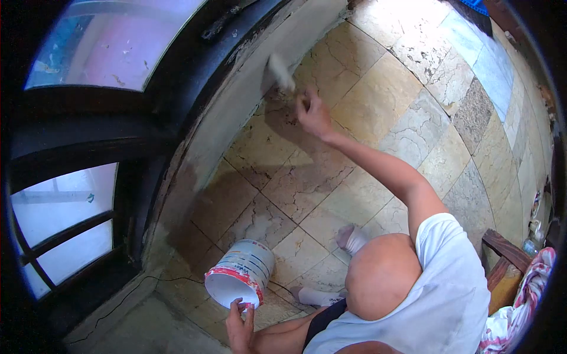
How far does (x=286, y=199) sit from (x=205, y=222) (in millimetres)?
314

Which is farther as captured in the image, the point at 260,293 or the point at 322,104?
the point at 260,293

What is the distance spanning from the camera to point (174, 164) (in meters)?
0.349

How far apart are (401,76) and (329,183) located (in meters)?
0.396

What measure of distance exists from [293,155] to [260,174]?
0.114 metres

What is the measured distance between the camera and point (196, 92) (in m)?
0.276

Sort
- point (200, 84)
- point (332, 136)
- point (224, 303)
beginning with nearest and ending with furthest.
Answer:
1. point (200, 84)
2. point (332, 136)
3. point (224, 303)

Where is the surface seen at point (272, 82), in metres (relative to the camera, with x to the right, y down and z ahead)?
(-0.045, -0.261, 0.445)

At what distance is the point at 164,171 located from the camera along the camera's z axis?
32.9cm

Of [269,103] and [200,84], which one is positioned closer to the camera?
[200,84]

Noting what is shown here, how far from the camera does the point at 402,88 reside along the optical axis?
0.401 metres

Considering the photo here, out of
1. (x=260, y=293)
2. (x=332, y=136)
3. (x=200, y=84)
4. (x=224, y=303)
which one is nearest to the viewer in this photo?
(x=200, y=84)

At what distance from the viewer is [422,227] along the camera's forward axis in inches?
7.09

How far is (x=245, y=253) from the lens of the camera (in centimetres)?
49.8

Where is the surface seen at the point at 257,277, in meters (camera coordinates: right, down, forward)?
(-0.084, 0.267, 0.431)

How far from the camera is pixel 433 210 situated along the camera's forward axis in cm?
21.8

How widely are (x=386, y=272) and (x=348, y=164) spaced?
35.6 centimetres

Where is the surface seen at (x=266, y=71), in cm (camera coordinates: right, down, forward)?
(-5.4, -26.0, 38.6)

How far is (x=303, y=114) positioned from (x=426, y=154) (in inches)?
15.40

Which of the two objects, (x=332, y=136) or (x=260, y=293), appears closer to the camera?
(x=332, y=136)

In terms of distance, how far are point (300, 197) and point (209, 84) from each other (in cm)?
37.8

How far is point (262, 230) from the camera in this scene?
0.561 metres

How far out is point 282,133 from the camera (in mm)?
493
